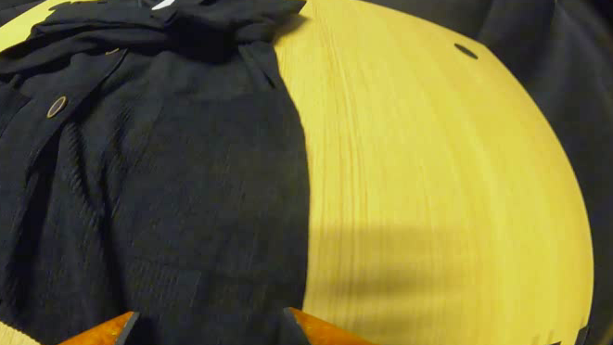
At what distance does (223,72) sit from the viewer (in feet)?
0.840

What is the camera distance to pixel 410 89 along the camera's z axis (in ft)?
1.184

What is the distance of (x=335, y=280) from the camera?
172 mm

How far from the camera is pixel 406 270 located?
0.625 ft

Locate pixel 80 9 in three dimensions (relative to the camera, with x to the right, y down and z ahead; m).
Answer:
(-0.236, -0.243, 0.244)

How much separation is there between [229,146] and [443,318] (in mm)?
204

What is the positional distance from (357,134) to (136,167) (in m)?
0.181

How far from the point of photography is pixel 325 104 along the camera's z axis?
284mm

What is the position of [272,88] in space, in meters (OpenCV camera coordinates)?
(-0.025, -0.084, 0.260)

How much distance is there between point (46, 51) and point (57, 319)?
293 mm

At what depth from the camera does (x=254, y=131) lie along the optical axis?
0.222 m

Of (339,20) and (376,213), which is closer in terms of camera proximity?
(376,213)

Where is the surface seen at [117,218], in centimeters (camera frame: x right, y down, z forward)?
(-10.8, 2.8, 15.0)

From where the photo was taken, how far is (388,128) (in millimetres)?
285

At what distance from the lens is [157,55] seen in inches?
9.70

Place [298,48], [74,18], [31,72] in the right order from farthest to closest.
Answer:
[298,48]
[74,18]
[31,72]

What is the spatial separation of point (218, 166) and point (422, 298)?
0.170 metres

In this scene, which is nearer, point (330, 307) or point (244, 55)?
point (330, 307)

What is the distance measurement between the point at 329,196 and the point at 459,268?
0.123 m

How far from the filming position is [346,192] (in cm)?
21.7

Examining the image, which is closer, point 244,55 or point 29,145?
point 29,145

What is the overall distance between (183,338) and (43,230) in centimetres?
11.5

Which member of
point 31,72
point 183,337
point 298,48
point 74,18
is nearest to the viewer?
point 183,337
